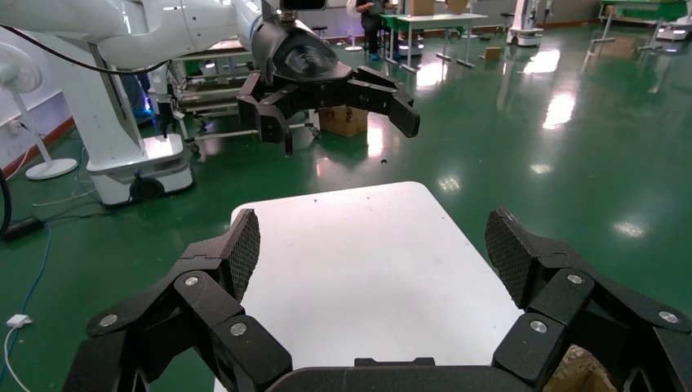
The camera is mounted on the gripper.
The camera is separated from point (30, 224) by 2094 millimetres.
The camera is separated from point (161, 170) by 2296 millimetres.
